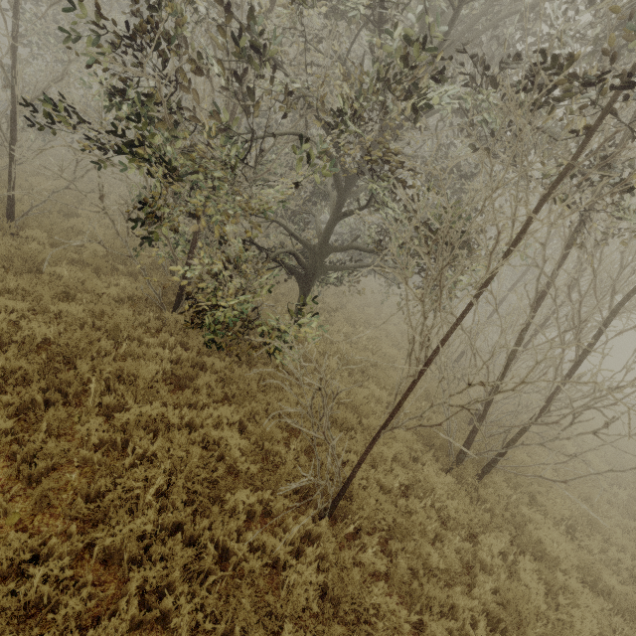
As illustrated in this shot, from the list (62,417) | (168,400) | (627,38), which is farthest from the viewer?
(168,400)

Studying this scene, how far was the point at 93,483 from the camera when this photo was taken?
3930 millimetres

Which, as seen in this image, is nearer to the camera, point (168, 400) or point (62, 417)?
point (62, 417)

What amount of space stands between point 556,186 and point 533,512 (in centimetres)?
722

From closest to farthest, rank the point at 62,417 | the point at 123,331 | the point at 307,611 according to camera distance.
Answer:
the point at 307,611
the point at 62,417
the point at 123,331

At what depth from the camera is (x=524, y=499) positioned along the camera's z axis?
7090mm

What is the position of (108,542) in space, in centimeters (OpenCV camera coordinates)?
(-210, 225, 319)

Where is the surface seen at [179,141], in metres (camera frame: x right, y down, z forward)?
(-2.09, -2.66, 4.79)

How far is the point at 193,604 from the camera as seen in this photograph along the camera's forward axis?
305cm

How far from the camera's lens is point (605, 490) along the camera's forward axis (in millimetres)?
9930

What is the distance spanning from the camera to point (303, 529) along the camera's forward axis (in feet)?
14.9

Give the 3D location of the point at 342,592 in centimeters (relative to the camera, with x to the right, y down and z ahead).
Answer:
(30, 338, 391)

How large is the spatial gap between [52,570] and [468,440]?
22.5ft

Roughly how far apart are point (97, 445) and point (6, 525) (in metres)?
1.21

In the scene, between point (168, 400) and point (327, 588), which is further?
point (168, 400)

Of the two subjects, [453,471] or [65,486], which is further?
[453,471]

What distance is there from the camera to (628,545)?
686 cm

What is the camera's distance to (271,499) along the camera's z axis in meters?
4.79

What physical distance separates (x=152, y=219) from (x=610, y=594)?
10237 mm

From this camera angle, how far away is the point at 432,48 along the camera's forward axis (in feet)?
11.5

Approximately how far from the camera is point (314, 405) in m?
6.73

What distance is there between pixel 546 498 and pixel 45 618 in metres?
8.91

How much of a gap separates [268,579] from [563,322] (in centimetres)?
905
